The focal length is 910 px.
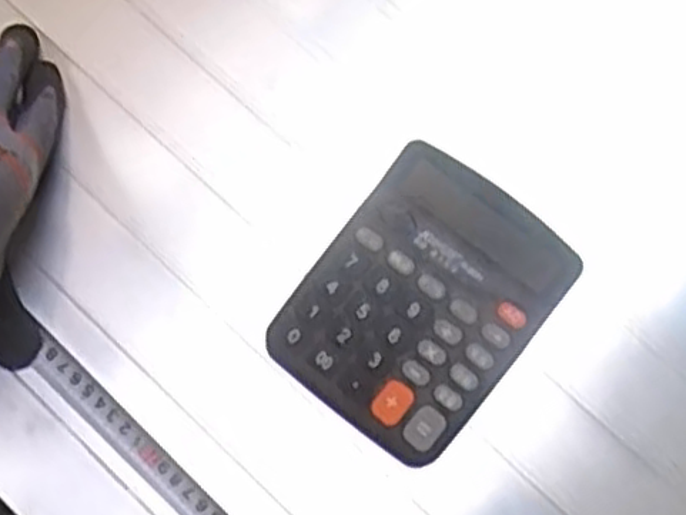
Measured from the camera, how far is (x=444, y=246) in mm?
493

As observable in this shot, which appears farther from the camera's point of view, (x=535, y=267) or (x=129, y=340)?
(x=129, y=340)

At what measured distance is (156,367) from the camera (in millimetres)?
545

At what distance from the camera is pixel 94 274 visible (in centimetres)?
53.4

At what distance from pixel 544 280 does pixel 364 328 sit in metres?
0.099

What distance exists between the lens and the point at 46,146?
511mm

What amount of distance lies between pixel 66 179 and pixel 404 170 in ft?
0.642

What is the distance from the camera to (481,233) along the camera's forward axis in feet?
1.606

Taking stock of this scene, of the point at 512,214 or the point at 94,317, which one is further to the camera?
the point at 94,317

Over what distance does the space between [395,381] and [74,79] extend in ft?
0.877

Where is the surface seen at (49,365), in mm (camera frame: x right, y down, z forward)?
(-164, 61, 507)

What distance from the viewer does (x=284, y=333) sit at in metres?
0.498

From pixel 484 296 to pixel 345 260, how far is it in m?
0.077

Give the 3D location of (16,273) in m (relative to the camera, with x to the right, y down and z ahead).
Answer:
(-0.191, 0.009, 0.531)

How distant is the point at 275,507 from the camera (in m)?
0.527

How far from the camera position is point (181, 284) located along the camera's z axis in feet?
1.796

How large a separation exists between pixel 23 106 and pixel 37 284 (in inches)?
4.06

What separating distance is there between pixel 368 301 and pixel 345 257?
27 mm

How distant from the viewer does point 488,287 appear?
49.0 centimetres

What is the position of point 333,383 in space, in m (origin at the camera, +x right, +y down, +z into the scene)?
(-0.005, 0.068, 0.496)
